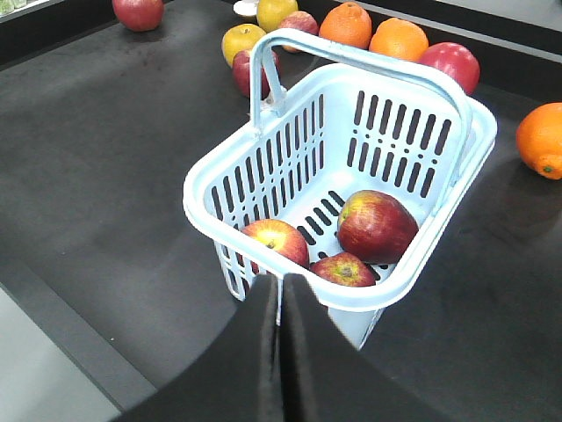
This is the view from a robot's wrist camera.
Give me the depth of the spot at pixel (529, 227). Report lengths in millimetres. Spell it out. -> five hundred twenty millimetres
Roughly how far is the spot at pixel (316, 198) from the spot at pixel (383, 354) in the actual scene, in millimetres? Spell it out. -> two hundred ten millimetres
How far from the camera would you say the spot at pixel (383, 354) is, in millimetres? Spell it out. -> four hundred six millimetres
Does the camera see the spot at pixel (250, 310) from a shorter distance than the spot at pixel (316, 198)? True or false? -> true
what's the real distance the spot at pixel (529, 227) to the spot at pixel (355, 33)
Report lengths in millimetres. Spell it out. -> four hundred twenty-three millimetres
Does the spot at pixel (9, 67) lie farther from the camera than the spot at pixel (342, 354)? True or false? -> true
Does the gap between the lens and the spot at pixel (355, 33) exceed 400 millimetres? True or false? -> true
